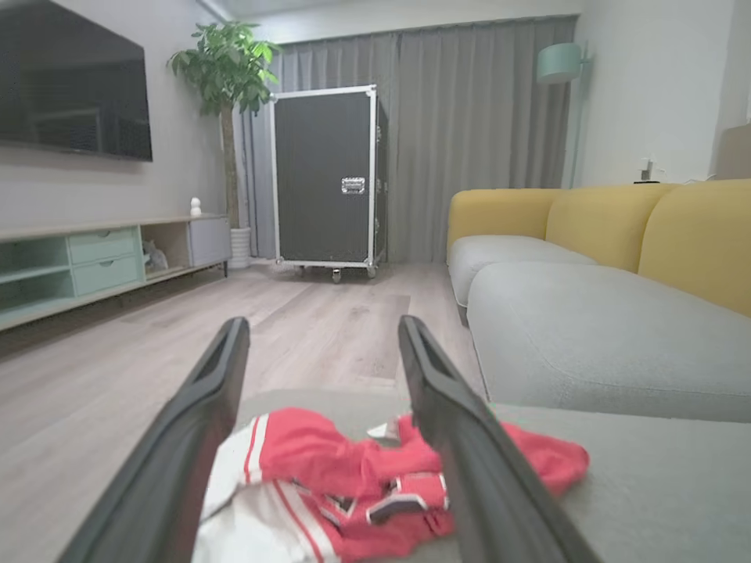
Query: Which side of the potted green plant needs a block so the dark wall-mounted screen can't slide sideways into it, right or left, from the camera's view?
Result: left
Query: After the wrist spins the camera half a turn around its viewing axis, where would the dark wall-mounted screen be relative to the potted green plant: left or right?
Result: right
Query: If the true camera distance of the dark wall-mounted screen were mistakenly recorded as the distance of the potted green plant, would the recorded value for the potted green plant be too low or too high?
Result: too low
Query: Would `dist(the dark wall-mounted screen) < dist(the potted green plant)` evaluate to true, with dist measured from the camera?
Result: yes
